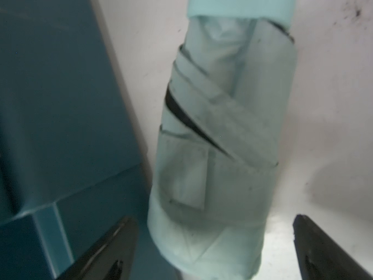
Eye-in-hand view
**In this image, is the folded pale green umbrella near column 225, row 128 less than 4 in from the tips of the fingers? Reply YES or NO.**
YES

